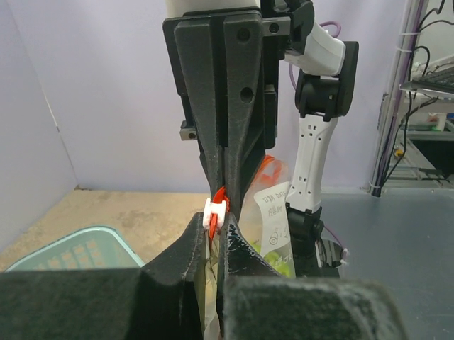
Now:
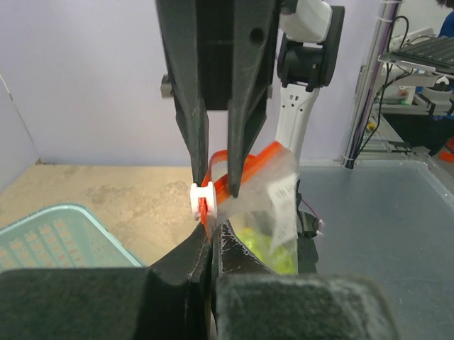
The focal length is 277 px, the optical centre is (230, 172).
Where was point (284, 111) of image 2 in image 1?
[303, 140]
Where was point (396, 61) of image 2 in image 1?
[417, 89]
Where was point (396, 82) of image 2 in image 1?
[422, 109]
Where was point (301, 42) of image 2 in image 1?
[317, 75]
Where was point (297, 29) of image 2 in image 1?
[310, 65]
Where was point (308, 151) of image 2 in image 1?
[332, 178]
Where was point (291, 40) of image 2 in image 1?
[307, 73]
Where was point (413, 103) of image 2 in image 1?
[445, 129]
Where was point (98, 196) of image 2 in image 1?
[128, 220]
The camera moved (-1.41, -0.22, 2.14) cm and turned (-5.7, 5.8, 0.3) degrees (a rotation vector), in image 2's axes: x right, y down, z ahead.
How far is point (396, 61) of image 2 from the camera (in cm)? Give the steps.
Match in image 1: (417, 89)
Lens distortion: small
Without the rotation = (417, 89) rotated by (5.7, -5.8, -0.3) degrees = (384, 63)
Disparity in x = 384 - 396 = -12 px
Pixels from centre = 384 - 230 = 154 px
Depth = (focal length * move right - pixels from centre * move ahead) / disparity = (277 * (-1.41) - 154 * 2.14) / (-12) = (-390.57 - 329.56) / (-12) = -720.13 / (-12) = 60.0 cm
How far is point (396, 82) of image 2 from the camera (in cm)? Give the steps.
Match in image 1: (422, 109)
Lens distortion: small
Without the rotation = (422, 109) rotated by (5.7, -5.8, -0.3) degrees = (387, 83)
Disparity in x = 387 - 396 = -9 px, too small to triangulate
Depth by eye: about 75.7 cm
